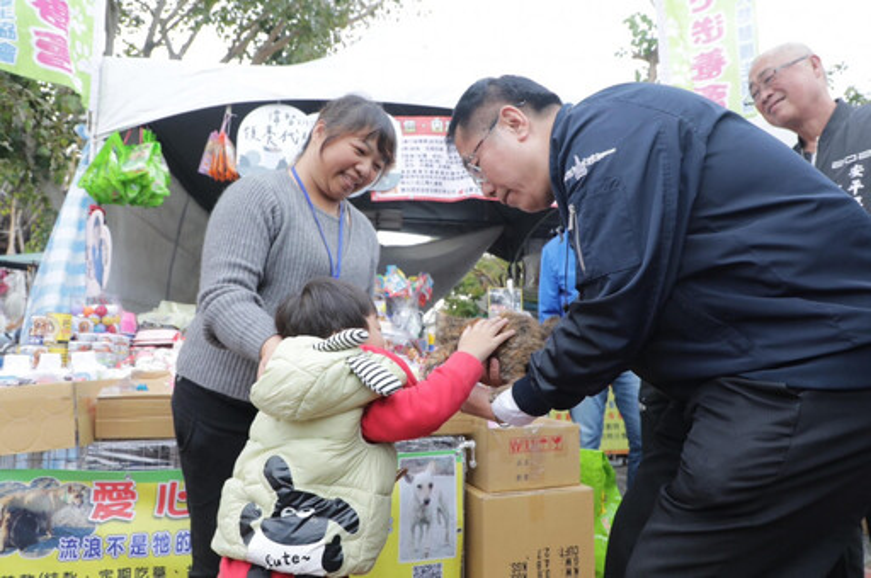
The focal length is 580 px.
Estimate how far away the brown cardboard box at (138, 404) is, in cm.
202.9
